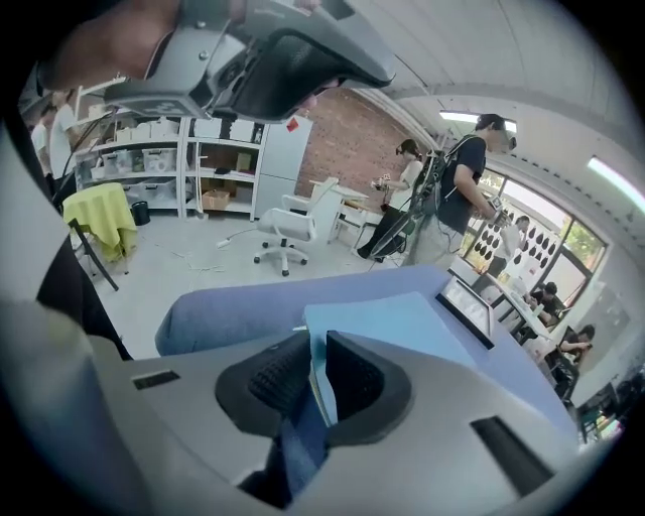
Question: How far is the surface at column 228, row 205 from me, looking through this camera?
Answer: 1.98 meters

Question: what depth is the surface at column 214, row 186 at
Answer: 1.96 meters

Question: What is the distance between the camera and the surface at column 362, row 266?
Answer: 2.08 meters

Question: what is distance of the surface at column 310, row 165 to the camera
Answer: 2.67 meters

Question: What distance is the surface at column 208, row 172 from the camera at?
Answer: 1.60 meters

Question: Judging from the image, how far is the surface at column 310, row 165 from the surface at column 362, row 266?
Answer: 2.11 meters

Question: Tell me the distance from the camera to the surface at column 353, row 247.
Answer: 2.34 meters

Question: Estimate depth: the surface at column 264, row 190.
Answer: 2.07 meters

